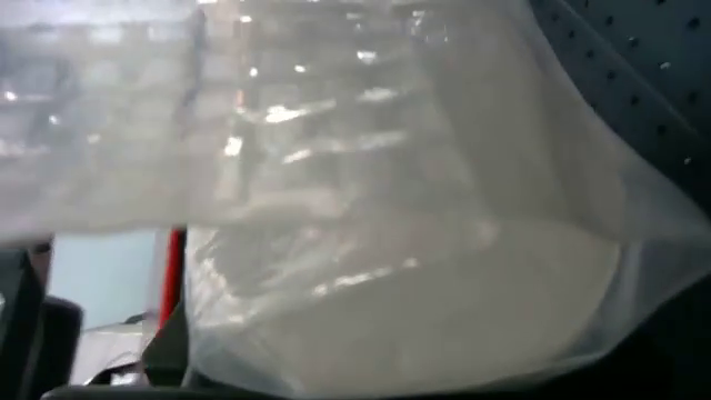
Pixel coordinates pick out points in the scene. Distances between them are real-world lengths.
Please give distance of point x=620, y=80 from point x=630, y=29. 2.8 centimeters.
Camera-to-point x=630, y=72 range? 21.5 centimeters.
How far is point x=671, y=123 from where the picture was taken? 19.3 centimeters.
the depth at point x=620, y=80? 22.1 centimeters.
Kindly provide the distance between point x=708, y=306 and point x=667, y=97. 10.9 centimeters.
point x=708, y=306 further than 10 centimeters from cam
Yes or no? Yes.
Can you tell if point x=702, y=187 is closer to the camera than point x=630, y=29? Yes or no? Yes.
